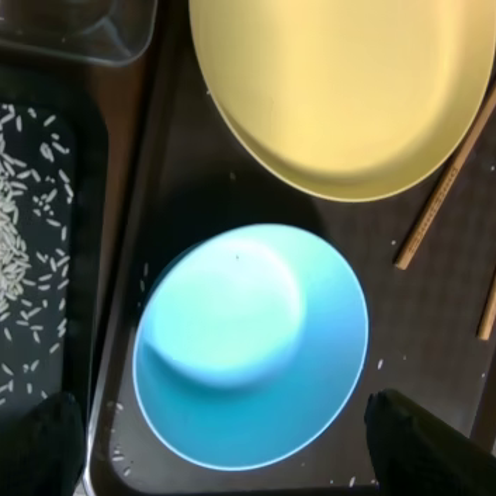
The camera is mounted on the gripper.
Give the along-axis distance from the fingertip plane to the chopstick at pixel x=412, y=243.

~192mm.

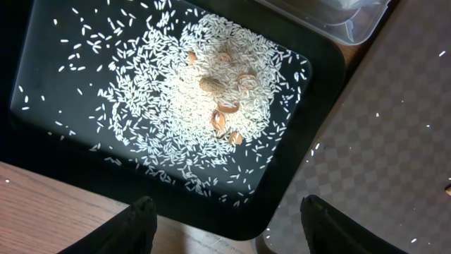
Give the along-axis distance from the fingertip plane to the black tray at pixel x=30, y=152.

~94mm.

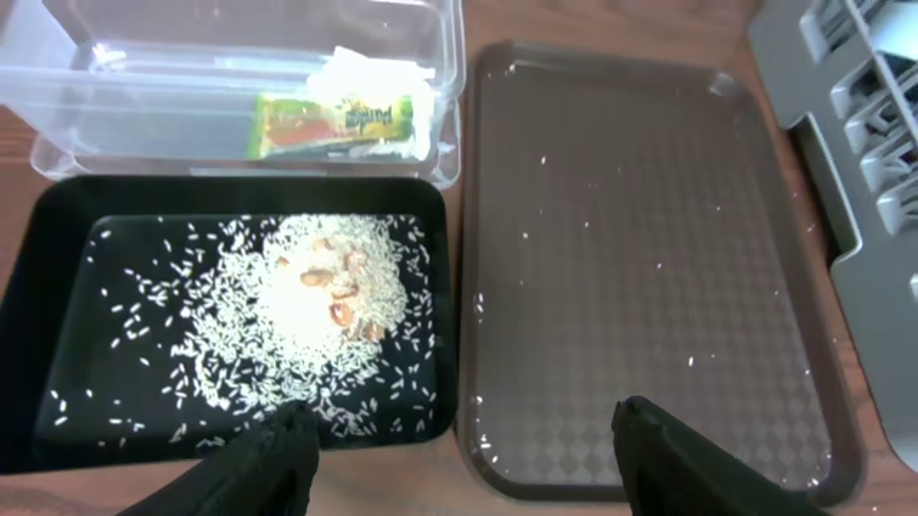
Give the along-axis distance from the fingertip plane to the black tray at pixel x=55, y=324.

~181mm.

